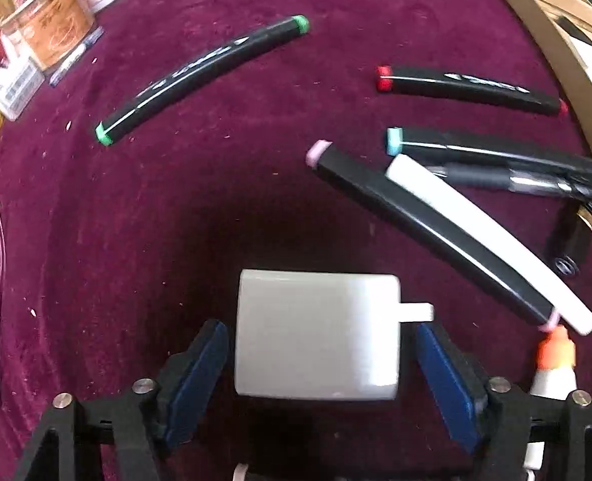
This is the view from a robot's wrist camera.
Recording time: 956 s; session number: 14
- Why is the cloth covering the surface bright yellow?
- It isn't yellow; it's dark purple.
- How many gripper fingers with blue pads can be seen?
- There are two gripper fingers with blue pads.
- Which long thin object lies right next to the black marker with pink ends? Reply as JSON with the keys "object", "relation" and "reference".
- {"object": "white stick", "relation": "next to", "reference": "black marker with pink ends"}
- Find the distance between the pink-capped marker seen at (427, 231) and the camera. (in cm)
- approximately 12.4 cm
- Which sits further from the lens, point (216, 156) or the white charger block seen at (316, 334)?
- point (216, 156)
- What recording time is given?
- The recording time is 956 s.
- how far is it point (357, 342) to the white charger block seen at (316, 334)
(in cm)
- approximately 1.4 cm
